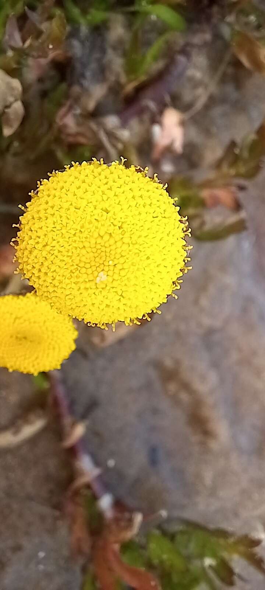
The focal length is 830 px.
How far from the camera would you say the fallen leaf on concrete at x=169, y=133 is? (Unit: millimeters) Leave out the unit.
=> 67
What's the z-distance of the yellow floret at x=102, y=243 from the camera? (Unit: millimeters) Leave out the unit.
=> 45
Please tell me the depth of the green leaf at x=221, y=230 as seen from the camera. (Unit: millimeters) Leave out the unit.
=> 63
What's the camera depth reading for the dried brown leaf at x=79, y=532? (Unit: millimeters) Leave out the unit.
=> 68
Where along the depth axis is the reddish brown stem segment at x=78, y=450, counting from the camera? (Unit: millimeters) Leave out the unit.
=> 69
